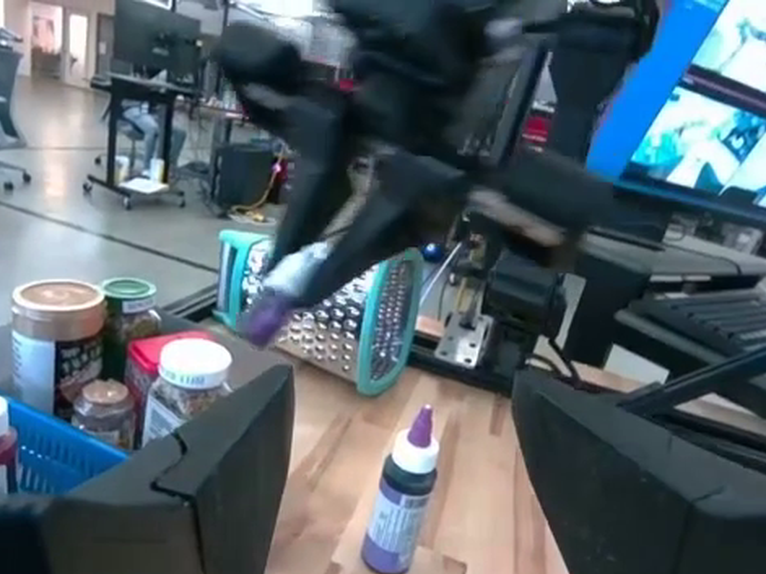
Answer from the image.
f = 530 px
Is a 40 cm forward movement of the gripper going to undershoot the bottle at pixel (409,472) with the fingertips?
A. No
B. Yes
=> A.
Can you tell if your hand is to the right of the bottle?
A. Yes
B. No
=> B.
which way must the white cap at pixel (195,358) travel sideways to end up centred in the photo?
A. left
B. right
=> B.
